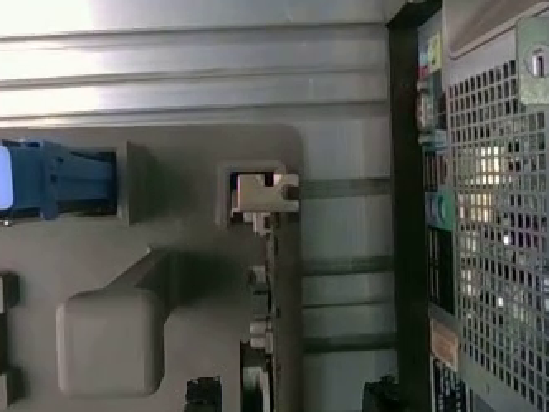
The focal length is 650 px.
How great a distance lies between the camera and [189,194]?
324mm

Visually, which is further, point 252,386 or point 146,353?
point 252,386

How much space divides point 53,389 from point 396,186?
197 millimetres

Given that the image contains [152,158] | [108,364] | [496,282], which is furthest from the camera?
[152,158]

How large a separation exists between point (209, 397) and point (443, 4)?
0.20 metres

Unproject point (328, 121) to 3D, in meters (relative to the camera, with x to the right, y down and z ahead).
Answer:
(0.027, -0.043, 0.331)

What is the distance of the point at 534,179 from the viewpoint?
0.652 ft

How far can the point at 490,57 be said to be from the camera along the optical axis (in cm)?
22.6

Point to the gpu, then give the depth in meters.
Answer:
[263,374], 0.253 meters

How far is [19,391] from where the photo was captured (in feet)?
1.06

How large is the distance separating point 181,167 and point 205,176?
0.043 ft

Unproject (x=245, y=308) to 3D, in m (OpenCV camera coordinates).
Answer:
(-0.015, 0.051, 0.328)

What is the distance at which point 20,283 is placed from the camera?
32.1 cm

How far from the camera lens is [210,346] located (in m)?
0.33

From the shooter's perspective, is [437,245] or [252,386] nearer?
[252,386]

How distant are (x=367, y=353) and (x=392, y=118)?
0.12 metres

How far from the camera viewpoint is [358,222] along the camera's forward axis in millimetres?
334

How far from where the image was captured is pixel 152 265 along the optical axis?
10.51 inches
